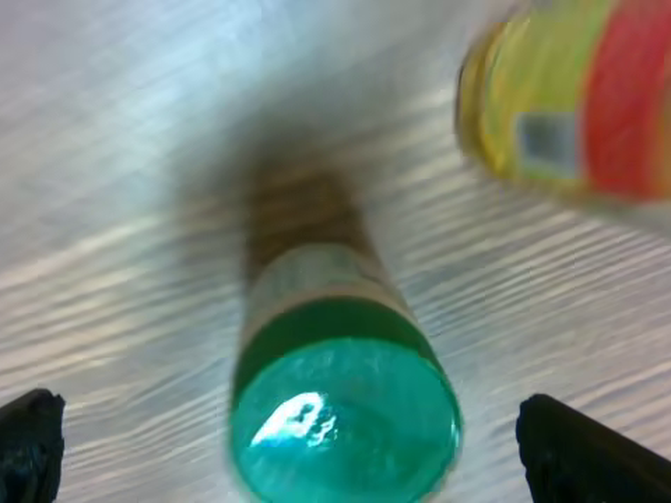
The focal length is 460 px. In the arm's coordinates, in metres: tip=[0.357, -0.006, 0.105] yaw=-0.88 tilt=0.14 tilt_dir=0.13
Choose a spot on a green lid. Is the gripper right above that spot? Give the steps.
Green lid: pixel (341, 407)
Spot straight below the gripper: (295, 359)
Offset right in the image ≈ 0.012 m
Offset up in the image ≈ -0.012 m
Image right, in the arm's axes = (cos(yaw), sin(yaw)) = (cos(-0.88), sin(-0.88)) = (0.637, -0.771)
Image up, in the arm's axes = (-sin(yaw), cos(yaw)) = (0.771, 0.637)
Move = offset right · image right + offset up · image up = 0.012 · (0.637, -0.771) + (-0.012) · (0.771, 0.637) = (-0.002, -0.017) m
New position = tip + move = (0.357, -0.006) + (-0.002, -0.017) = (0.355, -0.023) m
Length of the move = √((-0.002)² + (-0.017)²) = 0.017 m
Lined up (within 0.02 m)? 0.017 < 0.02, so yes
